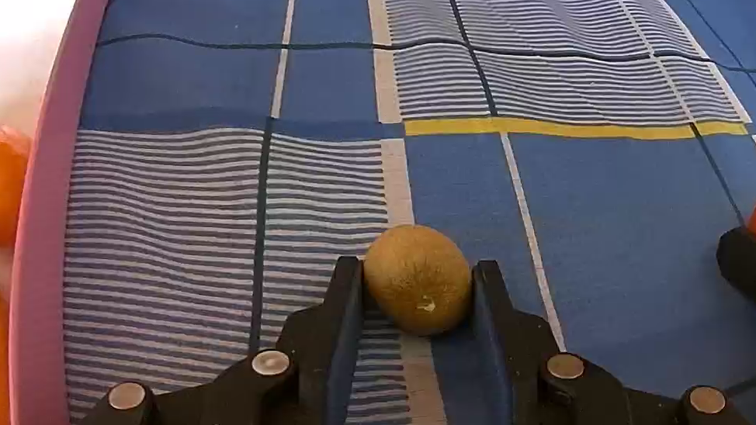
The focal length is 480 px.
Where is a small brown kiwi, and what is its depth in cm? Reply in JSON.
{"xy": [417, 279], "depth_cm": 10.9}
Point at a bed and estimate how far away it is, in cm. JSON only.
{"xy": [573, 43], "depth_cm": 21.0}
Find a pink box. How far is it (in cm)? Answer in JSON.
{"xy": [53, 198], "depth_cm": 10.9}
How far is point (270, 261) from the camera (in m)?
0.123
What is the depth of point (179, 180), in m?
0.136
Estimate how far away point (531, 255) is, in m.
0.134
